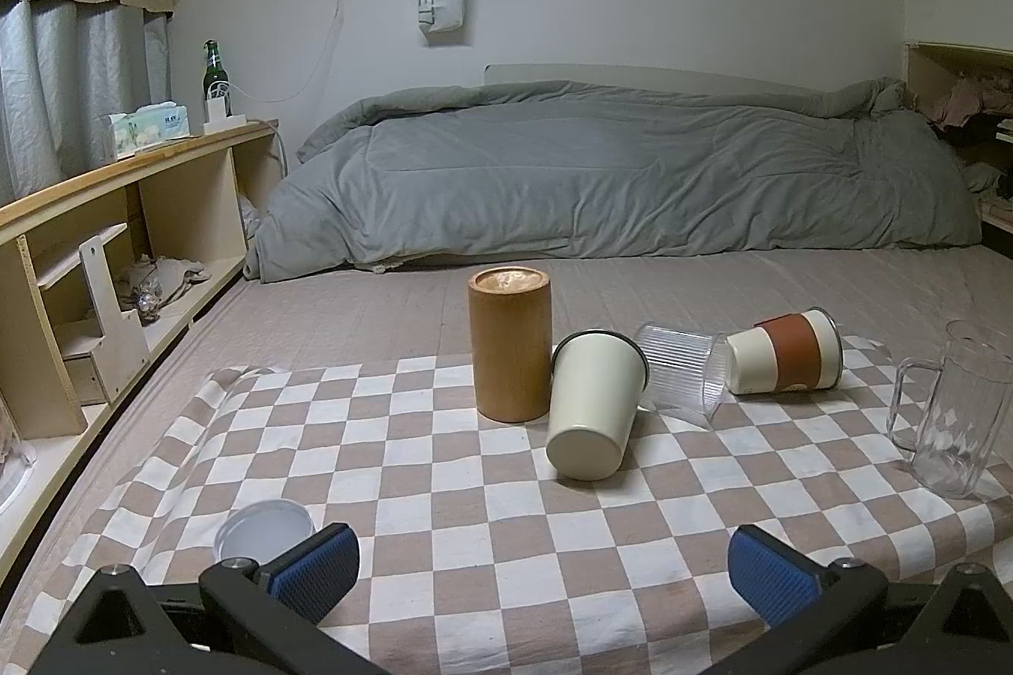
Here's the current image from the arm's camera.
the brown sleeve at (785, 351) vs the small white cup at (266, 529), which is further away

the brown sleeve

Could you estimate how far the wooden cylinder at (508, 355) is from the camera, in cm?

approximately 45.4 centimetres

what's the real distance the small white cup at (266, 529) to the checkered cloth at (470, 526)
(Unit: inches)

approximately 5.4 inches

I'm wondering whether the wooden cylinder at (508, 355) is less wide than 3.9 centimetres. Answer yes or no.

no

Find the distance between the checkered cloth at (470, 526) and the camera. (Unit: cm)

approximately 37.3 centimetres

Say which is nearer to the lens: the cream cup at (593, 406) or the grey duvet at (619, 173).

the cream cup

